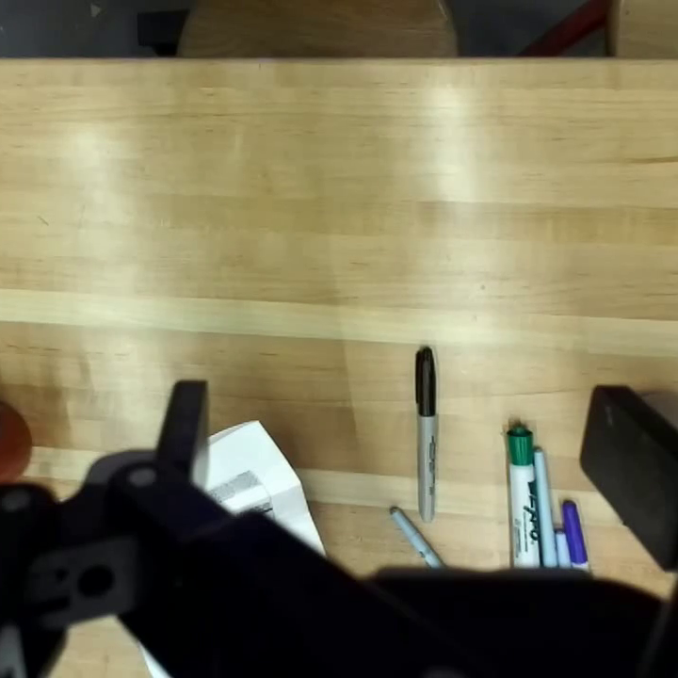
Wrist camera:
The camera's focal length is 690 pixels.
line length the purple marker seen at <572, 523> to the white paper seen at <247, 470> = 26 centimetres.
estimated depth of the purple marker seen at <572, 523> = 51 centimetres.
